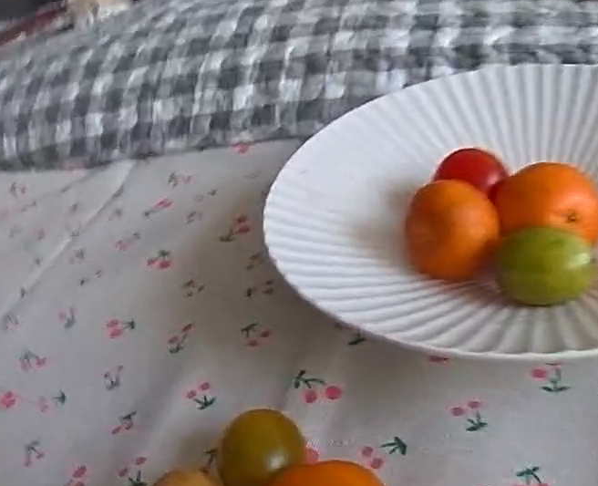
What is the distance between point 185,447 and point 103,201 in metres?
0.24

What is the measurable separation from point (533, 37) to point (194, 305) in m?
0.24

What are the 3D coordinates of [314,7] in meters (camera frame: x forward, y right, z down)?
(0.451, 0.010, -0.163)

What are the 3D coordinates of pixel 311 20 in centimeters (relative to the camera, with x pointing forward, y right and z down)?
(43.9, 0.8, -14.9)

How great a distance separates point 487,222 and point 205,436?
0.13 metres

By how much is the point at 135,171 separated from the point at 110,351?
0.598ft

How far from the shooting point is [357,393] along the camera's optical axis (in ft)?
0.77

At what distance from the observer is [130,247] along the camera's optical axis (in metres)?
0.37

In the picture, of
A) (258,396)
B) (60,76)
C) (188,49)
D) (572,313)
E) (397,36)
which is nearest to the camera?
(572,313)

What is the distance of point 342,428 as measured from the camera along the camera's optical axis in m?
0.22

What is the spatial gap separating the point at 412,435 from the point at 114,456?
0.11 m

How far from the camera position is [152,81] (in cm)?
46.5

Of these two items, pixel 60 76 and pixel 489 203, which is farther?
pixel 60 76

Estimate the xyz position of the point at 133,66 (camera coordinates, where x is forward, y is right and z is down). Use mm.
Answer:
(481, -121, -132)

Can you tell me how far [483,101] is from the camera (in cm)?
33.6

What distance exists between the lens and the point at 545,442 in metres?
0.20

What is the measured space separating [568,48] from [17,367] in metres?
0.34

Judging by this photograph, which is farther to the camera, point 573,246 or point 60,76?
point 60,76

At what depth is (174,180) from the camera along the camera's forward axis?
16.81 inches

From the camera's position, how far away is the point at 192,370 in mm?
265

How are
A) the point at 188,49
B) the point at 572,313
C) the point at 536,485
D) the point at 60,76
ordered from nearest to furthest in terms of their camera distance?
the point at 536,485 < the point at 572,313 < the point at 188,49 < the point at 60,76

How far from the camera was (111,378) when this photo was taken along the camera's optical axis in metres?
0.28

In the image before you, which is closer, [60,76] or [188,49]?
[188,49]
